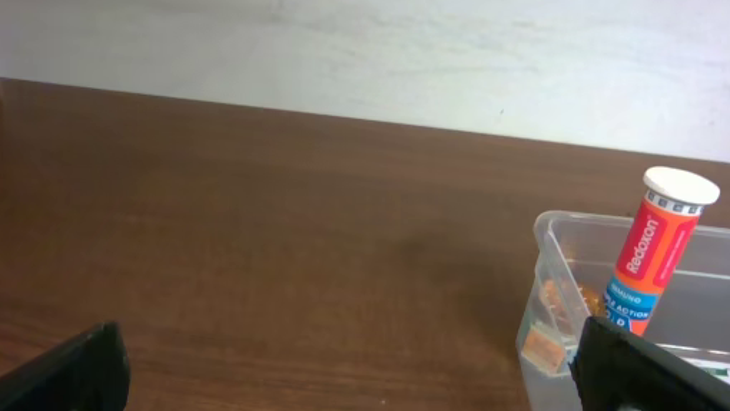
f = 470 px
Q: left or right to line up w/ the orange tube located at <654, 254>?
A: right
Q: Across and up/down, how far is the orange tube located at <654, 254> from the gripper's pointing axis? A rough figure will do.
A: right 17 cm and down 8 cm
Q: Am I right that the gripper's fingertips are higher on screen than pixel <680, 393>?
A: yes
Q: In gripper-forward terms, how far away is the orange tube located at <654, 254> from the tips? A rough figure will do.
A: 14 cm
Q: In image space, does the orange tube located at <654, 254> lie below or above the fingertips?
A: above
